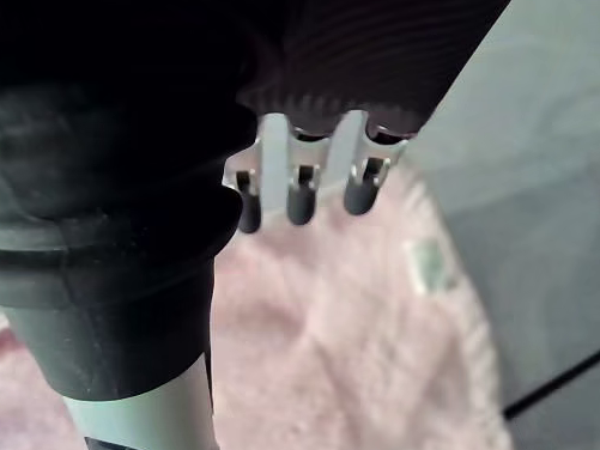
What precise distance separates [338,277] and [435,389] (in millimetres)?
123

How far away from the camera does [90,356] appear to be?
5.8 centimetres

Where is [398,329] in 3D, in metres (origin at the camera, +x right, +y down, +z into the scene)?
(0.080, 0.086, 0.299)

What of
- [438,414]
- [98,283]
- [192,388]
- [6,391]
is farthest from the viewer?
[438,414]

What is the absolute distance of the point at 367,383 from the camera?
0.285 metres

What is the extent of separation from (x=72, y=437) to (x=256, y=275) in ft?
0.560

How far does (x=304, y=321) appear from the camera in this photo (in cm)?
28.5

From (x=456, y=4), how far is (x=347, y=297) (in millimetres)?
248

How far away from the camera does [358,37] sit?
0.229ft

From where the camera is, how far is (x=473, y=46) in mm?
80

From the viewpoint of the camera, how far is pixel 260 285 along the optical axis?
28.0 cm

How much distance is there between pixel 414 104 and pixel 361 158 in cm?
5.9

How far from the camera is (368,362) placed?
0.289 m

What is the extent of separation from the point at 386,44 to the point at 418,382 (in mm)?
286

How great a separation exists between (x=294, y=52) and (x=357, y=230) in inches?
9.56

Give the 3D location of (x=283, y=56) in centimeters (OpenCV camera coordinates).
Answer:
(-0.3, -2.9, 6.7)

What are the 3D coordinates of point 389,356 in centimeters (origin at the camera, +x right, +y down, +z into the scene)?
(7.3, 10.7, 29.3)

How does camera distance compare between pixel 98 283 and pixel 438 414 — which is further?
pixel 438 414

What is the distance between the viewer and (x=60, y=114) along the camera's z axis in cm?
4.1

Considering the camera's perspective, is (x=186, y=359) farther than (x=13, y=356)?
No

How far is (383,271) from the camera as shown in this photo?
0.306 metres

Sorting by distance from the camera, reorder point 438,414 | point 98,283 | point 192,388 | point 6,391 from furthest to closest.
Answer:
point 438,414
point 6,391
point 192,388
point 98,283

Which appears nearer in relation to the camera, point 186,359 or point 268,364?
point 186,359
